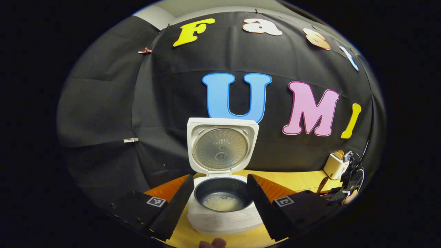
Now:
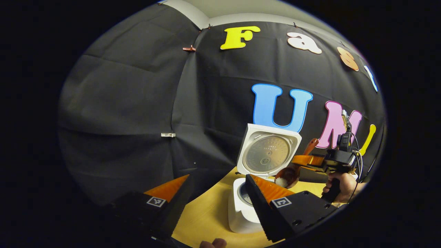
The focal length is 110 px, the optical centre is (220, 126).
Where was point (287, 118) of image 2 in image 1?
[245, 106]
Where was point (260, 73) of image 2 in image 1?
[210, 63]
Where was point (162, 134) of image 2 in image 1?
[124, 140]
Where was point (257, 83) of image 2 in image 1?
[207, 74]
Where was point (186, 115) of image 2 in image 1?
[145, 118]
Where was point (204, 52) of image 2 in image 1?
[158, 52]
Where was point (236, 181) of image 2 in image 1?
[195, 181]
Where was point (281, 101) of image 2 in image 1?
[235, 88]
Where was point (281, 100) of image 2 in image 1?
[235, 88]
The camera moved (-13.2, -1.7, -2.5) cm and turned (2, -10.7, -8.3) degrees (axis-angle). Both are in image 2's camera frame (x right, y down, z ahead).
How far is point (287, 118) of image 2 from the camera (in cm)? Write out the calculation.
Match in image 1: (245, 106)
Lens distortion: too large to triangulate
Depth ≈ 51.2 cm
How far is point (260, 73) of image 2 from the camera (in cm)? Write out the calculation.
Match in image 1: (210, 63)
Lens distortion: too large to triangulate
Depth ≈ 53.0 cm
